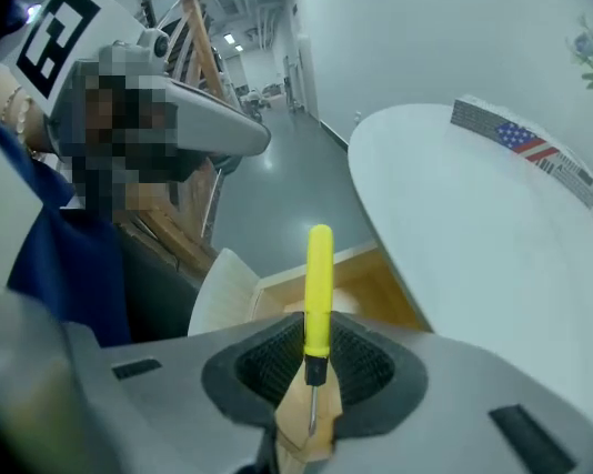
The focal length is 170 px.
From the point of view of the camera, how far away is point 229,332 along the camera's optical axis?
7.5 cm

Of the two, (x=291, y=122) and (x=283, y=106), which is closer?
(x=291, y=122)

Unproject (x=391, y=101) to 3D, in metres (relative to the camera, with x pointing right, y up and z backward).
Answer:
(0.484, 0.724, -0.644)

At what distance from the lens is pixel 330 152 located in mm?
1520

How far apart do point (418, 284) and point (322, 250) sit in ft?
0.215

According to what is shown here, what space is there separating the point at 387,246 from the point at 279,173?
153.2 cm

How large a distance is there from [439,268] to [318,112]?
100.36 inches

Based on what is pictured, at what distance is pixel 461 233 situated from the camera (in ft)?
0.218

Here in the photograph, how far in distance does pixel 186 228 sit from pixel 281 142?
162.6 cm

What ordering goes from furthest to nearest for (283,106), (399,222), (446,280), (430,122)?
(283,106)
(430,122)
(399,222)
(446,280)

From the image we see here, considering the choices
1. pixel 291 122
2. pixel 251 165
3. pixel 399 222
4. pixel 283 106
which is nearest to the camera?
pixel 399 222

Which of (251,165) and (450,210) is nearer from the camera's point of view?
(450,210)

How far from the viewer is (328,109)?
1.558 m

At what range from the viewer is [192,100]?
0.233ft

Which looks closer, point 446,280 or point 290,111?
point 446,280

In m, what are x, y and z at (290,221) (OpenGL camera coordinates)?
(-0.041, 0.103, -1.105)

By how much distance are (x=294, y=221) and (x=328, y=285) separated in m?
0.997

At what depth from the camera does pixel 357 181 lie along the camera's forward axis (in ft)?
0.357

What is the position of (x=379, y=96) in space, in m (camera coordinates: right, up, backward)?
(0.459, 0.827, -0.716)

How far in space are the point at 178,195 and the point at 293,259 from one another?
740 millimetres

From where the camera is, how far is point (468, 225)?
6.7cm

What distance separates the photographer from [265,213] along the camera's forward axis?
3.933 ft

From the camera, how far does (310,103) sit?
2165 mm
